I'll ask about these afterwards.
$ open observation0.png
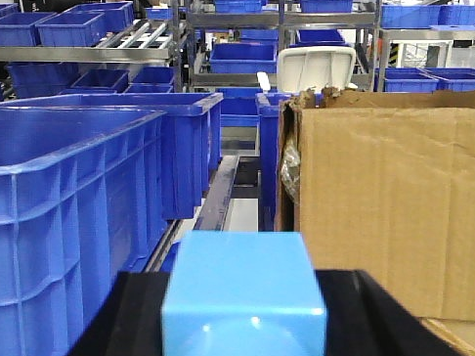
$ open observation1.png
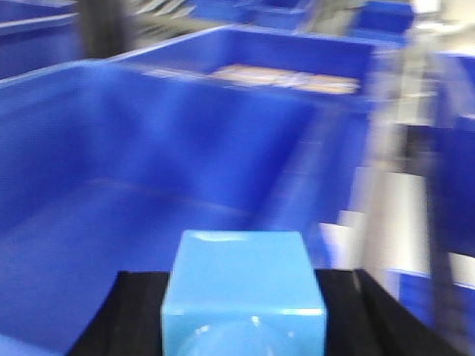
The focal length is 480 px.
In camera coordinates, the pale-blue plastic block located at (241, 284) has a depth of 8.9 centimetres.
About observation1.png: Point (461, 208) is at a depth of 56.4 centimetres.
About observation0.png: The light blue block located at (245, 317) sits 8.3 centimetres from the camera.
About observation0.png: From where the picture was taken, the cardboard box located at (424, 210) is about 34.2 centimetres away.
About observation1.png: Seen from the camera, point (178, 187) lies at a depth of 60.4 centimetres.
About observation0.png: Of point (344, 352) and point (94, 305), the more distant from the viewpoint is point (94, 305).
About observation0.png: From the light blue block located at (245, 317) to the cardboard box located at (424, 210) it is 28.9 centimetres.
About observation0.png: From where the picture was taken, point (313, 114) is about 34.1 centimetres away.
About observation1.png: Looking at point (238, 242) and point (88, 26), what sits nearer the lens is point (238, 242).
